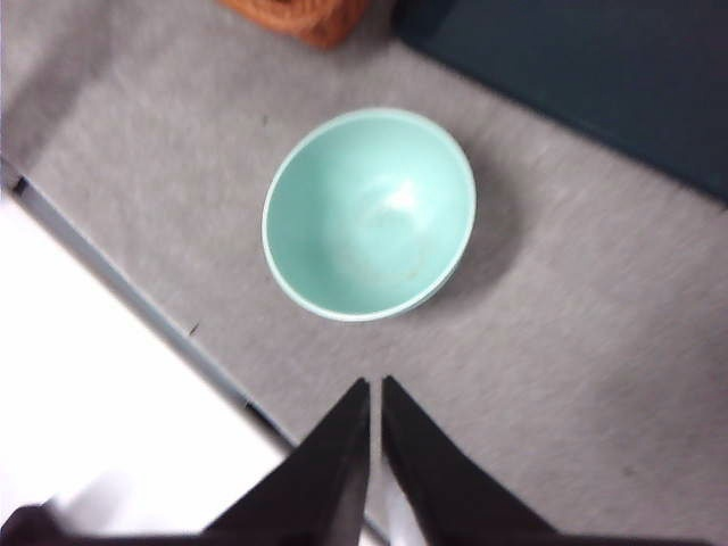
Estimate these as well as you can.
25 cm of clearance, enough for the bowl near (370, 216)?

Yes

Work out how far the bowl near (370, 216) is from the camera's viewpoint. (in cm) Number only.

33.2

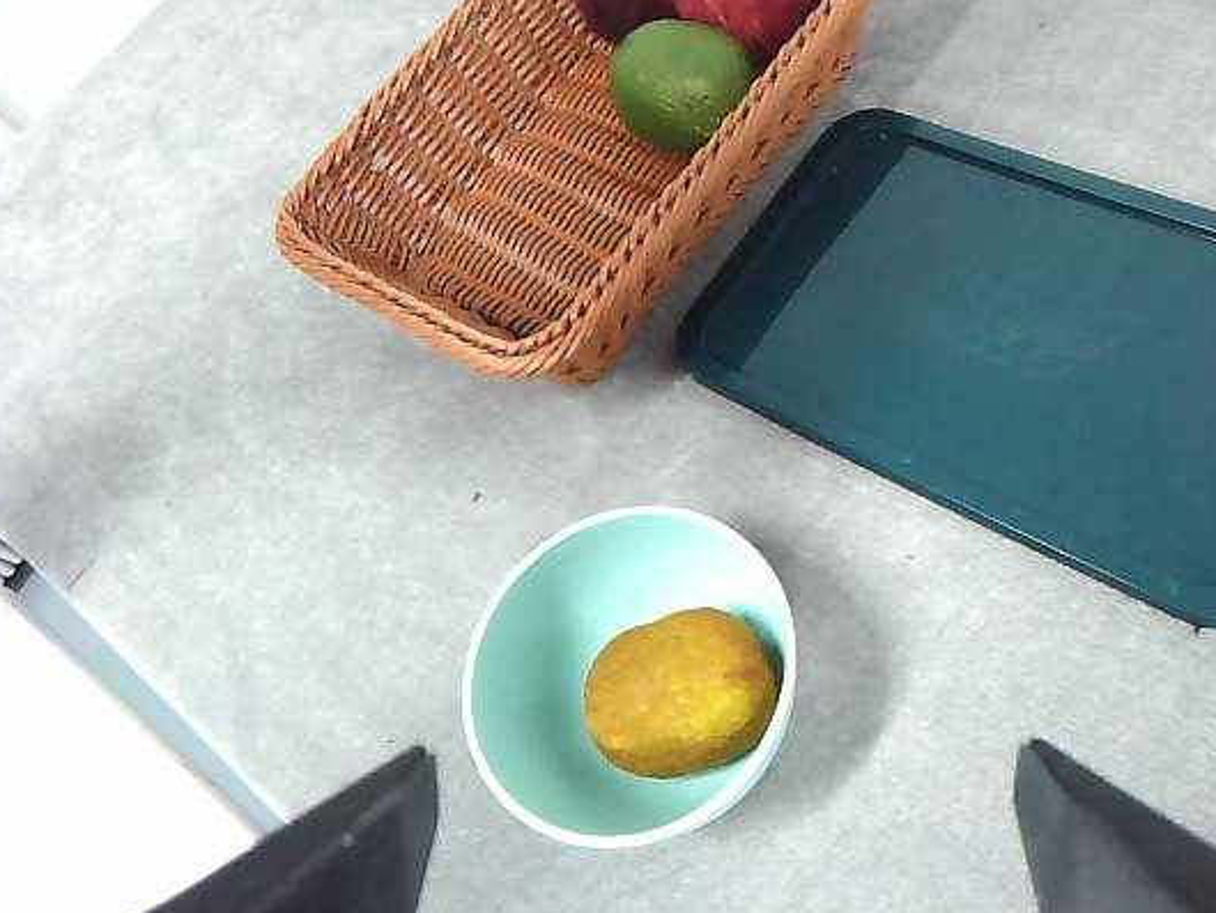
10 cm of clearance, enough for the yellow-brown fruit near (681, 691)?

Yes

Work out how far the yellow-brown fruit near (681, 691) is from the camera's viewpoint. (in cm) Number only.

35.3

